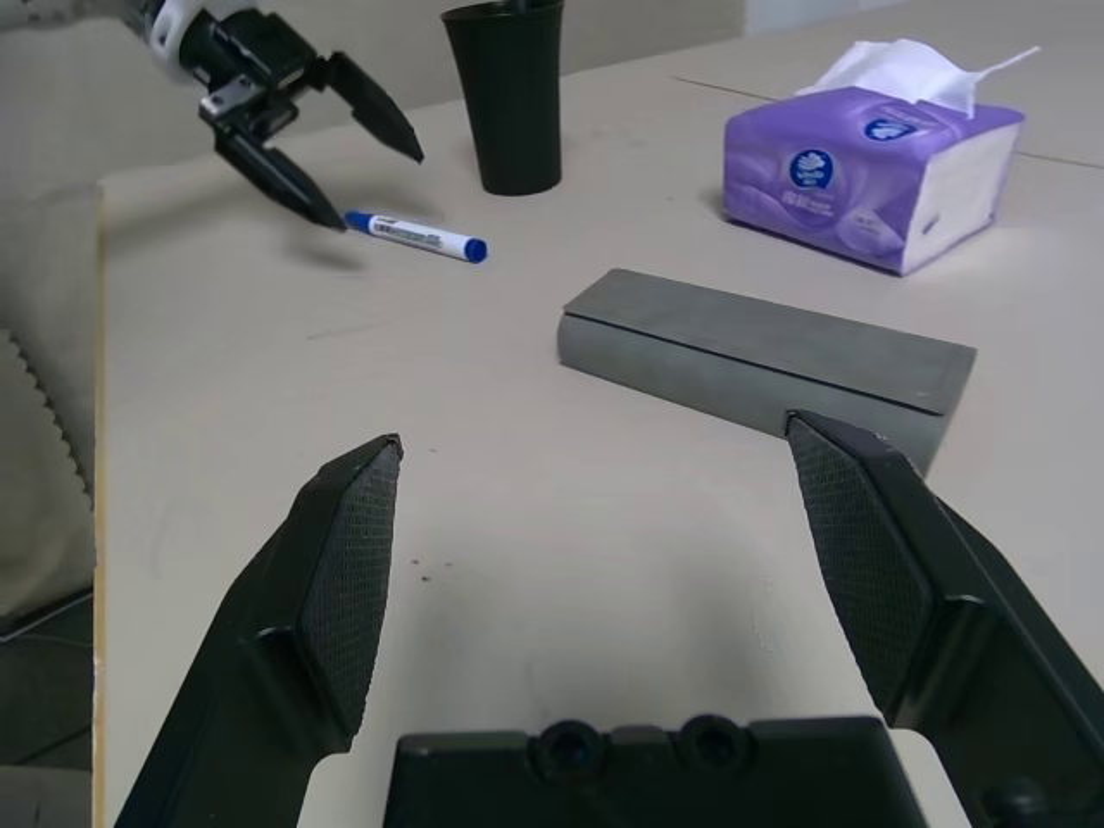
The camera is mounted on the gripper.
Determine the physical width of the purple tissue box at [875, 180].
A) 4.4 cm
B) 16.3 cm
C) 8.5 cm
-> C
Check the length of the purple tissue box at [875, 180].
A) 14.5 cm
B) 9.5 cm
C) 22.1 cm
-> A
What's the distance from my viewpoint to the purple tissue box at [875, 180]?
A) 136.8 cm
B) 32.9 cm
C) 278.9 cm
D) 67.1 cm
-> B
